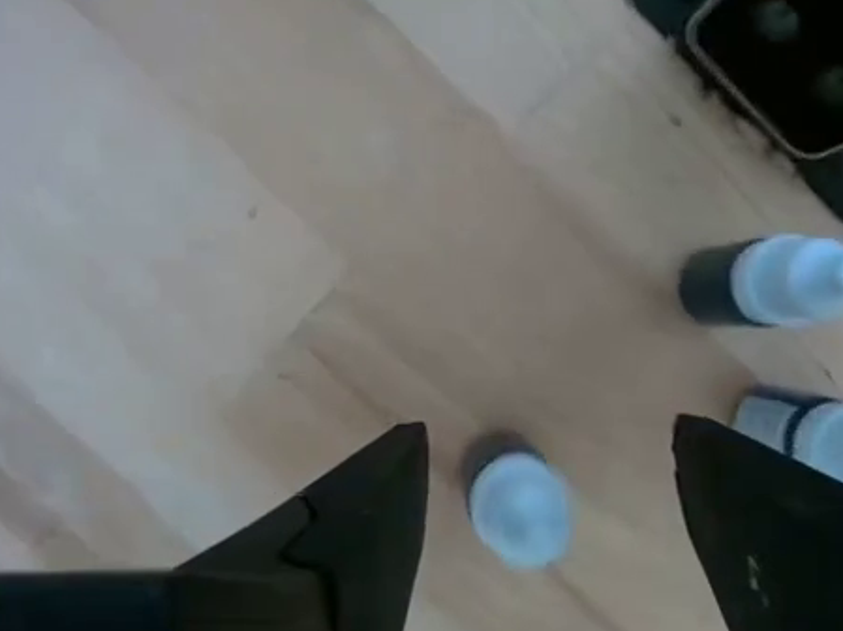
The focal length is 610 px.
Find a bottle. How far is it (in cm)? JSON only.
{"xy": [519, 506], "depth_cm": 10.5}
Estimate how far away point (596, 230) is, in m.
0.14
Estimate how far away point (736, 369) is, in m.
0.15
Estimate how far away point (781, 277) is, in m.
0.11
